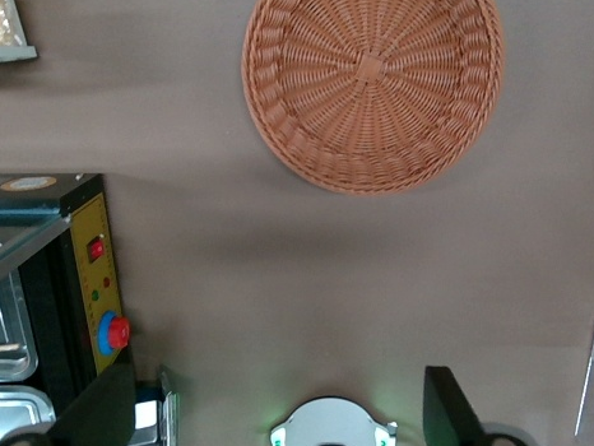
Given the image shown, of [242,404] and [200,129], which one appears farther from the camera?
[242,404]

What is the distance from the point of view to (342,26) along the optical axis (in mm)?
575

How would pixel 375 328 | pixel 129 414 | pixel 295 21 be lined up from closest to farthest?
pixel 129 414, pixel 295 21, pixel 375 328

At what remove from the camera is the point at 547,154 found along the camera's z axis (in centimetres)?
62.7

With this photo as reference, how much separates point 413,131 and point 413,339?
0.315m

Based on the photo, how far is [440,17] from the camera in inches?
22.09

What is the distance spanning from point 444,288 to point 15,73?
630mm

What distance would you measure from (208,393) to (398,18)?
0.605m

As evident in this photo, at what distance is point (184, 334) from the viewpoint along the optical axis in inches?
29.35

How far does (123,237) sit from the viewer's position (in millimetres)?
694

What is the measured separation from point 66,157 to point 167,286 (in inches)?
8.64

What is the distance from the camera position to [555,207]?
0.651m

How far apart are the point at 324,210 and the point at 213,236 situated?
0.515 feet

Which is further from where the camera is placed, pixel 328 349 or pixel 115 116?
pixel 328 349

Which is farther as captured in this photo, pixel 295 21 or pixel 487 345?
pixel 487 345

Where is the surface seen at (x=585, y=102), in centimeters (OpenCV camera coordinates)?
(36.4, -15.2, 60.1)

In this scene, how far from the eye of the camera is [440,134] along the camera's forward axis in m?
0.594

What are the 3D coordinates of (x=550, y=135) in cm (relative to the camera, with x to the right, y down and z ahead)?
(32.6, -11.3, 61.8)

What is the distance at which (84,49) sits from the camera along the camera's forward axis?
607 mm

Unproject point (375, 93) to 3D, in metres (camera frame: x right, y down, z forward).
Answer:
(0.096, -0.158, 0.599)

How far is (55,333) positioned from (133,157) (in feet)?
0.768

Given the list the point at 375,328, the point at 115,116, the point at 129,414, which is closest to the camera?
the point at 129,414

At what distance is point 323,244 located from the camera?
2.247ft
